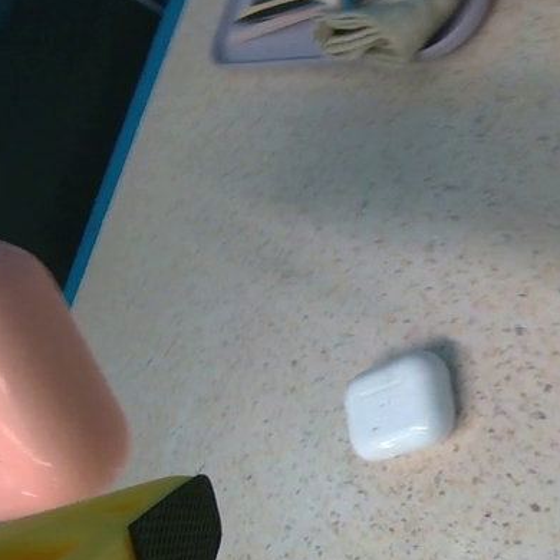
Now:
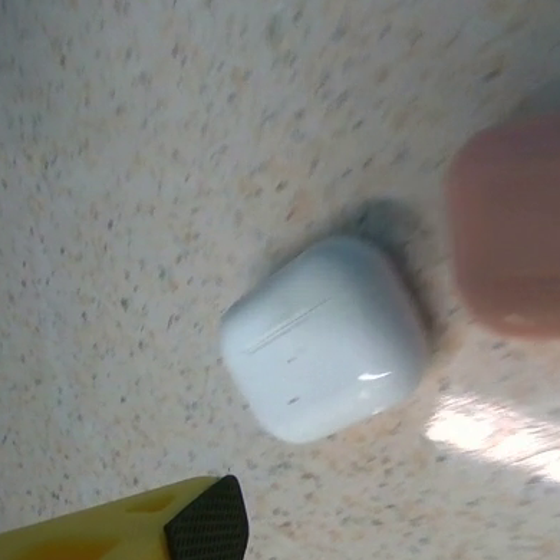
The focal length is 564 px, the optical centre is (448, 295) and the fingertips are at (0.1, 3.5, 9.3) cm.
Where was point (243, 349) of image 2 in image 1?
[358, 395]
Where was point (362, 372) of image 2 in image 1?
[415, 423]
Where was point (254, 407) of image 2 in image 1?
[352, 429]
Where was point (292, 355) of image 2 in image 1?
[383, 403]
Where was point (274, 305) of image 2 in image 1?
[383, 375]
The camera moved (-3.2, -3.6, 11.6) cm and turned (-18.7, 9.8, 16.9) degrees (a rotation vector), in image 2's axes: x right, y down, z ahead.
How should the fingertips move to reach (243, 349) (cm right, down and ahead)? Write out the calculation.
Match in image 1: (358, 395)
Lens distortion: small
Without the rotation = (358, 395) rotated by (18.7, -9.8, -16.9) degrees = (265, 249)
Disparity in y = 249 − 349 = -100 px
Pixels from centre = 249 − 295 = -46 px
Depth = (focal length × move down − pixels from centre × move ahead) ÷ disparity = (564 × (-3.6) − (-46) × 11.6) ÷ (-100) = (-2030.4 − (-533.6)) ÷ (-100) = -1496.8 ÷ (-100) = 15.0 cm
Right of the camera = (x − centre x) × depth ÷ focal length = (243 − 448) × 15.0 ÷ 564 = -5.5 cm
Down from the camera = (y − centre y) × depth ÷ focal length = (349 − 295) × 15.0 ÷ 564 = 1.4 cm
From the fingertips = (right, down, depth) − fingertips = (-5.5, 1.4, 15.0) − (0.1, 3.5, 9.3) = (-5.6, -2.1, 5.7) cm
Would closing now pinch that exact spot? no
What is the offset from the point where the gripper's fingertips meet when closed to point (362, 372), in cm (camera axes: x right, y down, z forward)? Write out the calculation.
Match in image 1: (415, 423)
Lens distortion: small
Without the rotation = (415, 423) rotated by (18.7, -9.8, -16.9) degrees = (331, 258)
Disparity in y = 258 − 372 = -114 px
Pixels from centre = 258 − 295 = -37 px
Depth = (focal length × move down − pixels from centre × move ahead) ÷ disparity = (564 × (-3.6) − (-37) × 11.6) ÷ (-114) = (-2030.4 − (-429.2)) ÷ (-114) = -1601.2 ÷ (-114) = 14.0 cm
Right of the camera = (x − centre x) × depth ÷ focal length = (362 − 448) × 14.0 ÷ 564 = -2.1 cm
Down from the camera = (y − centre y) × depth ÷ focal length = (372 − 295) × 14.0 ÷ 564 = 1.9 cm
From the fingertips = (right, down, depth) − fingertips = (-2.1, 1.9, 14.0) − (0.1, 3.5, 9.3) = (-2.2, -1.6, 4.7) cm
Would closing now pinch that exact spot? no
